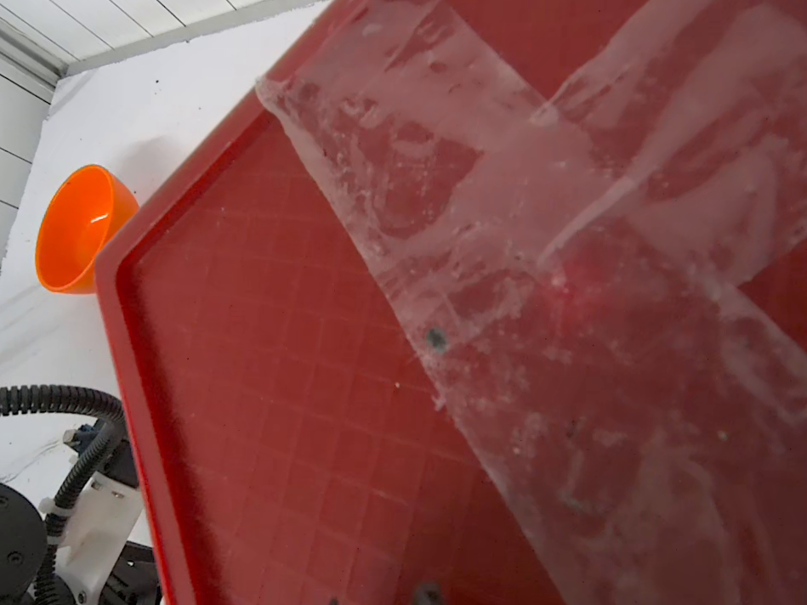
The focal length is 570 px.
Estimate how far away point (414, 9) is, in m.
0.141
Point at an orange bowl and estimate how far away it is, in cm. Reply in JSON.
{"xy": [92, 206], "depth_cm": 54.0}
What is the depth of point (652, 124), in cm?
10.2
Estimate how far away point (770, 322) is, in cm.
8.6
